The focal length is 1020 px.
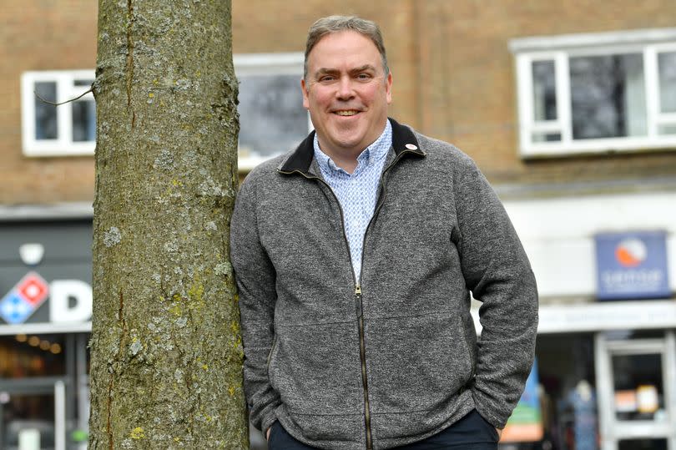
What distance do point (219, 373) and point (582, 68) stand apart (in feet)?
43.7

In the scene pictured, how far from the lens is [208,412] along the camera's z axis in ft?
10.6

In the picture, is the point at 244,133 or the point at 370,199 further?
the point at 244,133

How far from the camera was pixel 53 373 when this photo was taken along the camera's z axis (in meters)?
16.1

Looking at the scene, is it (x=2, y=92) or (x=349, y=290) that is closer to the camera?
(x=349, y=290)

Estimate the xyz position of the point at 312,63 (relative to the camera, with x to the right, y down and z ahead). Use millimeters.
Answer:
(-84, -537, 3373)

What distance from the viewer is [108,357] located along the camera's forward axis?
10.6 feet

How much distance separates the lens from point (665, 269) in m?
15.2

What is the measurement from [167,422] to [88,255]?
1336cm

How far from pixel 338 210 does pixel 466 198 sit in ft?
1.38

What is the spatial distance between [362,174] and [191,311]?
71 centimetres

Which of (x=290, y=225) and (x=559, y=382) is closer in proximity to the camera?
(x=290, y=225)

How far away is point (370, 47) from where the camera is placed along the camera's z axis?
333 centimetres

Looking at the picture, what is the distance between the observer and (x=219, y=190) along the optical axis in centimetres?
339

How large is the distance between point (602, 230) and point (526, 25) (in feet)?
11.1

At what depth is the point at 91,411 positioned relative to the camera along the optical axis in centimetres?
328

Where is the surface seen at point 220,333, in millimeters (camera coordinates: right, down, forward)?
(-381, 353, 3311)

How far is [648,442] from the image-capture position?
613 inches

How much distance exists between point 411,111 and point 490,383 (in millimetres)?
12955

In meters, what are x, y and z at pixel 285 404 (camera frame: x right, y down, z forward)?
(-0.17, 0.57, 3.25)

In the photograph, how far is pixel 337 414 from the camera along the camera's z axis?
3.12m
